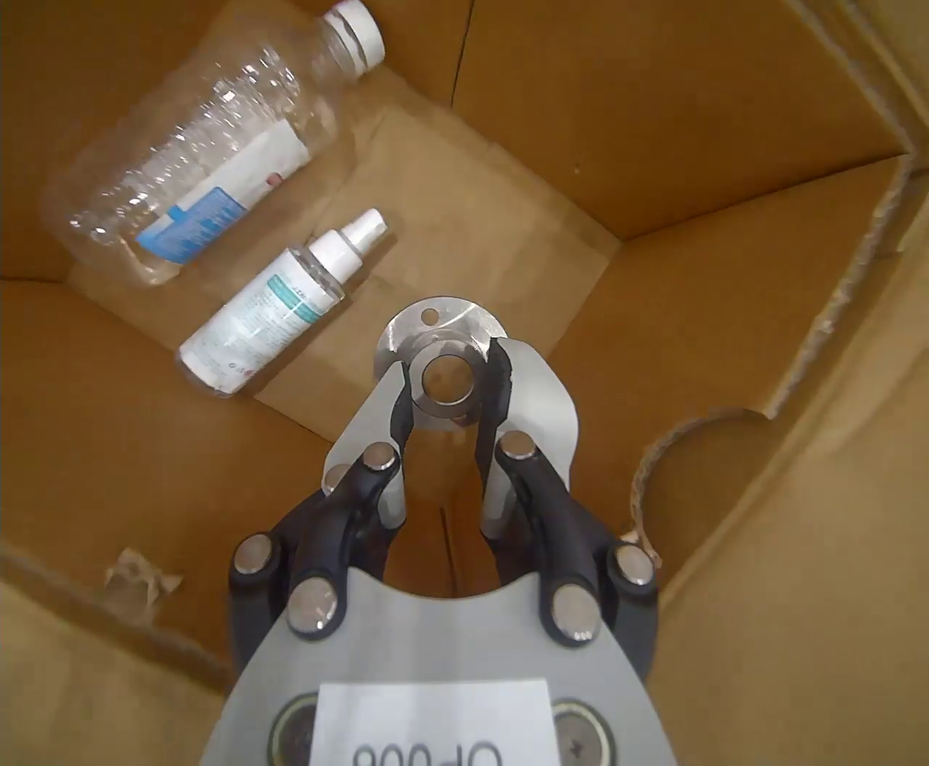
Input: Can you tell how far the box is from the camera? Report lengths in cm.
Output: Around 14.5cm.
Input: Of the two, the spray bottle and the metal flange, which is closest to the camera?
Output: The metal flange is the nearer one.
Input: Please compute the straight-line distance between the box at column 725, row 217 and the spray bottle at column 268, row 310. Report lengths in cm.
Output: They're about 22.9cm apart.
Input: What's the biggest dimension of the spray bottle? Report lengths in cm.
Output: I'd put the spray bottle at 13.7cm.
